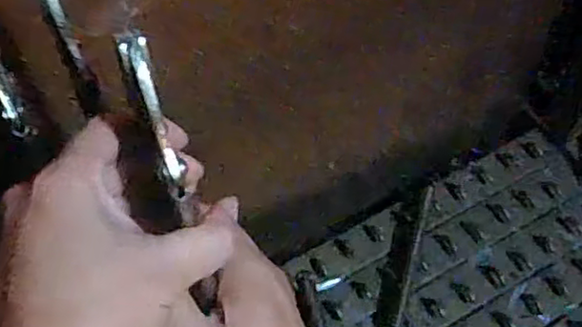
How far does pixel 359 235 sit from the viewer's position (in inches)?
33.88

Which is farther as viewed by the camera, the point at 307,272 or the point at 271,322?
the point at 307,272

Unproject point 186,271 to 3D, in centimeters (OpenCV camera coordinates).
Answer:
(-4.8, 4.9, 30.0)

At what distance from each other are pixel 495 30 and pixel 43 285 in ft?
2.50

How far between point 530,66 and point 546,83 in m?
0.03

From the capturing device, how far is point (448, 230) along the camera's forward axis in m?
0.86

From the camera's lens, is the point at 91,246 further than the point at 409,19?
No

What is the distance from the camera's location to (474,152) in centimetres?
91.2

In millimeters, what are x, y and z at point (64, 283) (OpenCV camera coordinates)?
(-96, 51, 277)

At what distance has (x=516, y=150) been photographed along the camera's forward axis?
35.90 inches

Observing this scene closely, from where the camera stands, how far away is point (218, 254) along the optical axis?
0.31 metres

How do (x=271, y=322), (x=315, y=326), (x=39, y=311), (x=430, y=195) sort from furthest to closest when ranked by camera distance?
(x=430, y=195) → (x=315, y=326) → (x=271, y=322) → (x=39, y=311)

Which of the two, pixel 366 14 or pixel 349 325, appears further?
pixel 366 14

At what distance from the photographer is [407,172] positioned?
0.89 metres

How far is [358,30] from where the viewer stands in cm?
88.3

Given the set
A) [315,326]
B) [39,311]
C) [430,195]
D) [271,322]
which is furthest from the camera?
[430,195]

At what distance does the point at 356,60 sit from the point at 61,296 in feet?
2.19

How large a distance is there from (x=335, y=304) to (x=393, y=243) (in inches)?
4.40

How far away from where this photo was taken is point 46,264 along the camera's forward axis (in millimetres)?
276

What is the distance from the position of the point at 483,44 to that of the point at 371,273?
35.1 cm

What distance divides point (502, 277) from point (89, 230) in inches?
26.09

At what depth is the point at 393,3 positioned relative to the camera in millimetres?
884

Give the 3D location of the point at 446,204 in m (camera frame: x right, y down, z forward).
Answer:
(0.208, 0.055, 0.873)
